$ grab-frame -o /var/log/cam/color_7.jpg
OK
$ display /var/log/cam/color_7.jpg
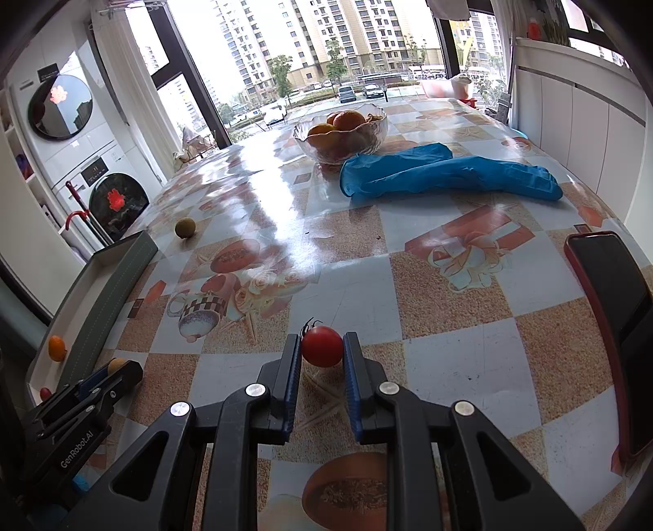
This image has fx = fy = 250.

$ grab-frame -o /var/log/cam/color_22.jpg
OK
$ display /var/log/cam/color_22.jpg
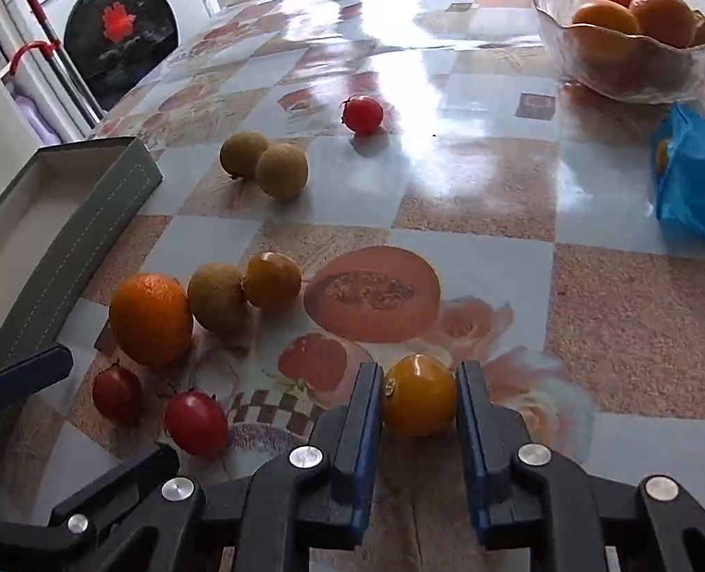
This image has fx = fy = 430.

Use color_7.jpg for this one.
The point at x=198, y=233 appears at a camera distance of 11.1 inches.
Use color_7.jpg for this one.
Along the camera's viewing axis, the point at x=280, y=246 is 8.2 inches out.
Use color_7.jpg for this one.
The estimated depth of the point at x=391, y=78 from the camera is 97.5 inches.
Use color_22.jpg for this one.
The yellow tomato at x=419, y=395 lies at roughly 4.3 inches from the camera.
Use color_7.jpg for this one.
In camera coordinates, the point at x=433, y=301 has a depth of 5.3 inches.
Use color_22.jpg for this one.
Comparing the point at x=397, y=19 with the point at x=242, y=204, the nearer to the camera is the point at x=242, y=204.
